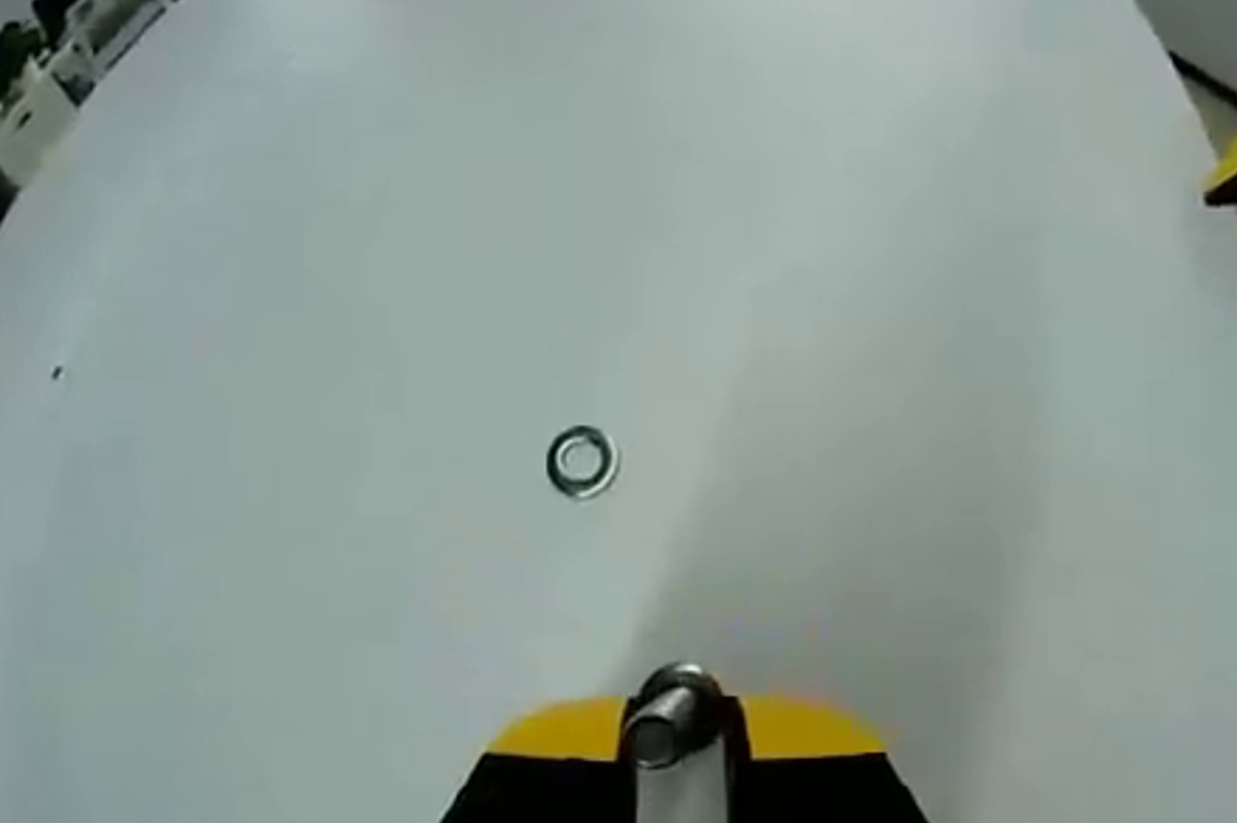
The white table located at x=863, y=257 and the threaded stud located at x=672, y=717: distance, in centimetres?
=> ~14.2 cm
width of the washer, in centimetres?
=> ~1.9 cm
Can you tell how far the washer is from the camera, in centimetres?
=> ~15.9 cm
